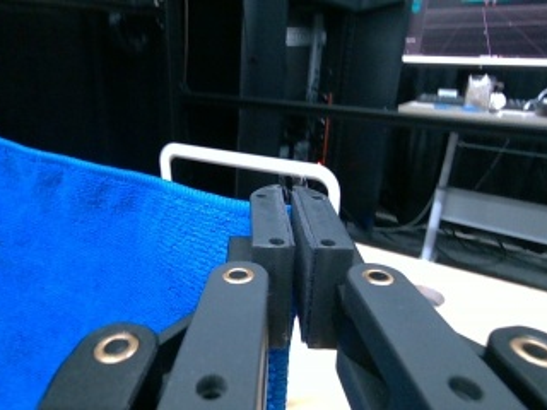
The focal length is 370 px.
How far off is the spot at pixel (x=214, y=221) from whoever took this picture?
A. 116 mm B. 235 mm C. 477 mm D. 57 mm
A. 116 mm
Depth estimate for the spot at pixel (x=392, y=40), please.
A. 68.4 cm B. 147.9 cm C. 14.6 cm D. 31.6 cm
B. 147.9 cm
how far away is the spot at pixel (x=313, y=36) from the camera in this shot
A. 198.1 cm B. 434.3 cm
A. 198.1 cm
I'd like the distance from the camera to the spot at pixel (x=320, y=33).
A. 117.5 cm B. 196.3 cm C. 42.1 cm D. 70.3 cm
B. 196.3 cm
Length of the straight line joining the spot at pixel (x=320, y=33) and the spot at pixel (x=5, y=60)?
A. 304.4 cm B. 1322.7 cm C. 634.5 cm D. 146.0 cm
D. 146.0 cm
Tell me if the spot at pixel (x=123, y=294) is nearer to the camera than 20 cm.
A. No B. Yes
B. Yes
